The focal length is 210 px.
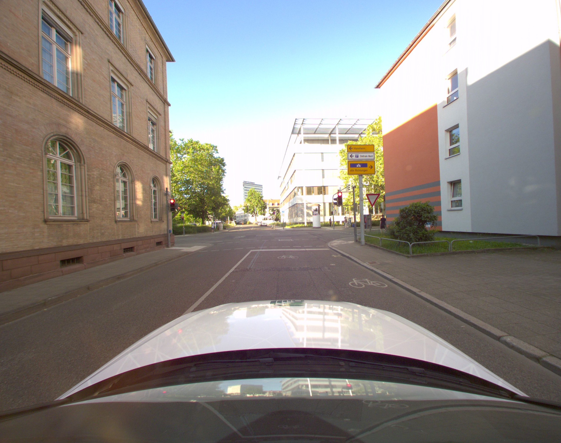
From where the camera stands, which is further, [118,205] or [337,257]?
[118,205]

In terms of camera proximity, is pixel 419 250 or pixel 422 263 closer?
pixel 422 263

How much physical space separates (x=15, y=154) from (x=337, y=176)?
39191mm

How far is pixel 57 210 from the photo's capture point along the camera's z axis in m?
7.06

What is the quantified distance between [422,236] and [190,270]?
29.5 feet

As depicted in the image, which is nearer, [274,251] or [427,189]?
[274,251]

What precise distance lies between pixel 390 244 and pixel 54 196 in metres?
12.9

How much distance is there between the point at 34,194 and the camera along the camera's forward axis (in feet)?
20.0

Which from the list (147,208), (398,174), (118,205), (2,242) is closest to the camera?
(2,242)

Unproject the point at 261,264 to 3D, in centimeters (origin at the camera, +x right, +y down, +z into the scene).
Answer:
(-85, 157, 766)

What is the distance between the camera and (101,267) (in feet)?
25.9

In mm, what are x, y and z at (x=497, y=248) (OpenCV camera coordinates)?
(7569, 1003, 7450)

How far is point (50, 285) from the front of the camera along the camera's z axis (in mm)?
5620

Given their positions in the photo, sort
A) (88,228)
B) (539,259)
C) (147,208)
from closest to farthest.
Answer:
(539,259), (88,228), (147,208)

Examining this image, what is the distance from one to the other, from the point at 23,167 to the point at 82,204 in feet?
7.13

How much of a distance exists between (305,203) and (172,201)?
31673 mm

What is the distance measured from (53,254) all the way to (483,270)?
12318mm

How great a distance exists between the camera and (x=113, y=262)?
887 centimetres

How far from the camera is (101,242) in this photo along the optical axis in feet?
27.9

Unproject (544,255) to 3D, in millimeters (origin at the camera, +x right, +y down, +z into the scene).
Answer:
(8051, 1070, 6502)

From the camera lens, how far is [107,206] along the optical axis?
8.93 meters

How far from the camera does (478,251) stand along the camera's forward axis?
749 centimetres

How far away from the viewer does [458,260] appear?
6.61m
